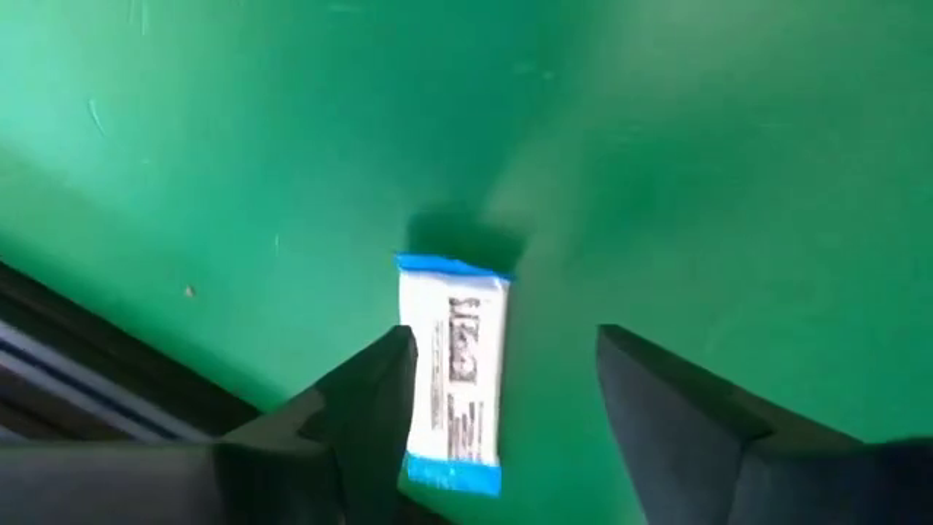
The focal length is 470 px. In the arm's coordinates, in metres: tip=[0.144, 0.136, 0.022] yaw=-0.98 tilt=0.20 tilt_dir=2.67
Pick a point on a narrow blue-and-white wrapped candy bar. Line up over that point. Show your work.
Narrow blue-and-white wrapped candy bar: pixel (454, 371)
Going straight down, the gripper lands at: (523, 285)
Error right in the image ~ -0.019 m
Error up in the image ~ -0.025 m
Image right, in the arm's axes = (cos(yaw), sin(yaw)) = (cos(-0.98), sin(-0.98)) = (0.557, -0.830)
Image up, in the arm's axes = (-sin(yaw), cos(yaw)) = (0.830, 0.557)
Move = error right * image right + error up * image up = -0.019 * (0.557, -0.830) + (-0.025) * (0.830, 0.557) = (-0.031, 0.002) m
Goal = tip + move = (0.144, 0.136) + (-0.031, 0.002) = (0.113, 0.138) m
Distance to move = sqrt((-0.031)**2 + 0.002**2) = 0.031 m
Lined up before the move (within 0.02 m)? 0.031 >= 0.02, so no
